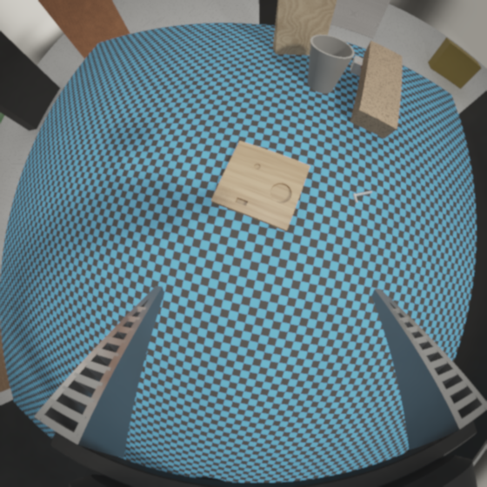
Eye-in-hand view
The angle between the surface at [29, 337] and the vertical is 90°.
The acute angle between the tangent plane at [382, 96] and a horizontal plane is 11°.
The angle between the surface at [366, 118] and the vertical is 10°.
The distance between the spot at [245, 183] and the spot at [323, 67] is 8.5 inches.
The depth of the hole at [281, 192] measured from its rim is 0.2 inches.
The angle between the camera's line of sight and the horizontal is 84°.
